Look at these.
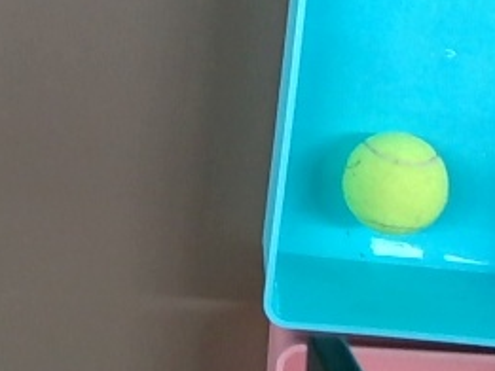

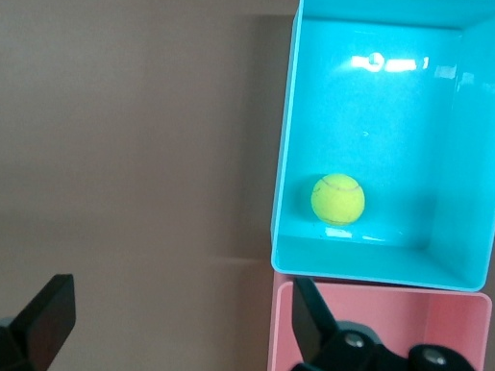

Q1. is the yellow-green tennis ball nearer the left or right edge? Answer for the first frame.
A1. right

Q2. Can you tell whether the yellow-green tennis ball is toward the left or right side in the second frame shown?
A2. right

